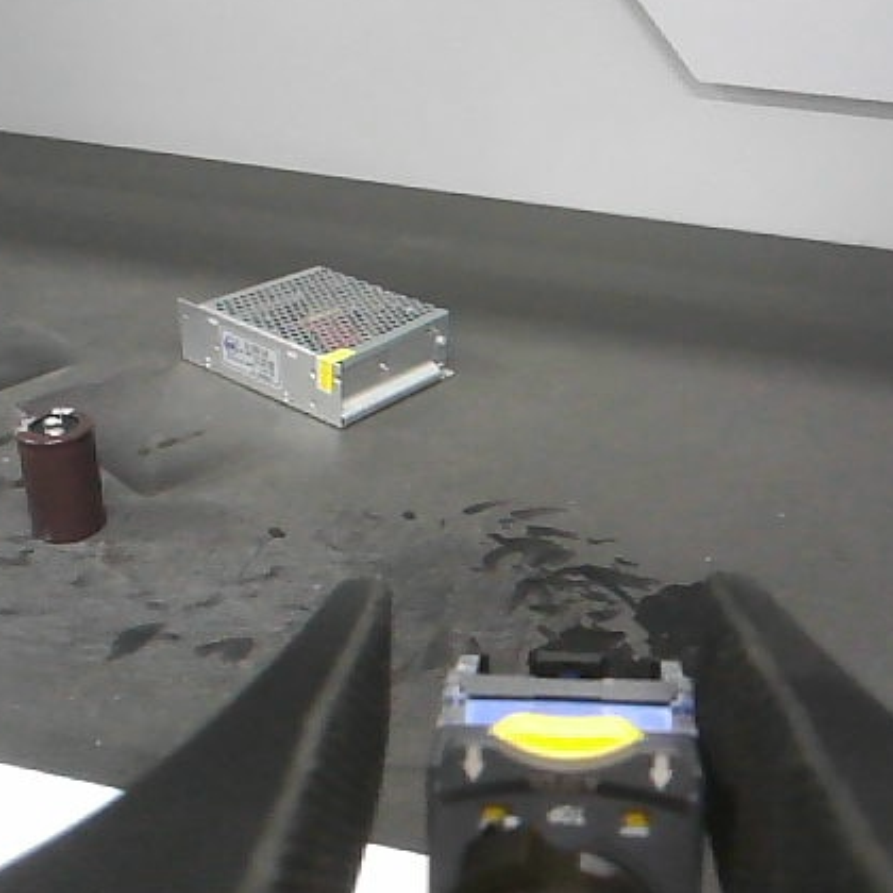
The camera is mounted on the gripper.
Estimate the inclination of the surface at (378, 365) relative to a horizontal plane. ~87°
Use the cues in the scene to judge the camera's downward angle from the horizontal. ~29°
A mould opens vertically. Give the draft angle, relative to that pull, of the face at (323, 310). ~88°
